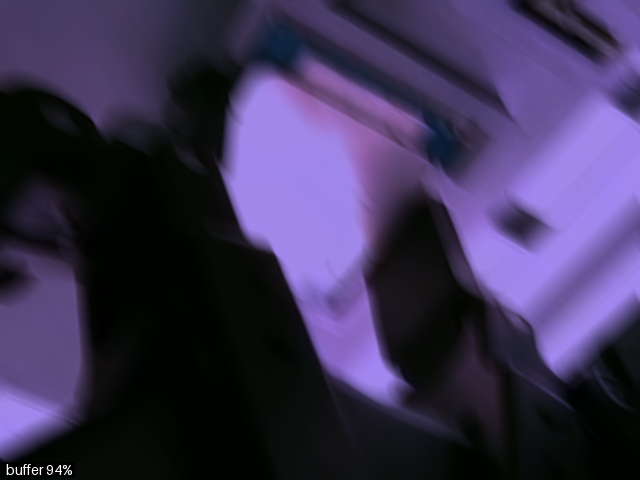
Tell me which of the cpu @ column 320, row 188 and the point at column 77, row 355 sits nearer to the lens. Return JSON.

{"value": "cpu @ column 320, row 188"}

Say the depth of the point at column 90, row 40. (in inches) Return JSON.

{"value_in": 5.7}

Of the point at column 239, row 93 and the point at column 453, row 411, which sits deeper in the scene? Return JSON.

{"value": "point at column 239, row 93"}

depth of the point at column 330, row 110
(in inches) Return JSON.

{"value_in": 5.5}

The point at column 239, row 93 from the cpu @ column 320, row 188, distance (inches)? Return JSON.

{"value_in": 1.0}

